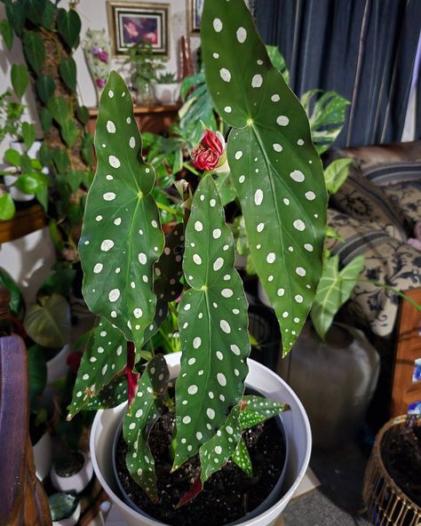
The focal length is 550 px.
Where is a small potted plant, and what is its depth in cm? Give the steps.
Position in the image: (144, 70)
Opposite edges: (140, 39), (147, 105)
Size in the image = √((147 - 140)² + (105 - 39)²) = 66 px
Actual size ≈ 23.0 cm
Depth = focal length × actual size / size in the image = 550 × 23.0 / 66 = 191.7 cm
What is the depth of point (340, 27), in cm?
213.9
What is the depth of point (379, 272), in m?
1.41
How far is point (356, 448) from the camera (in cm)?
148.2
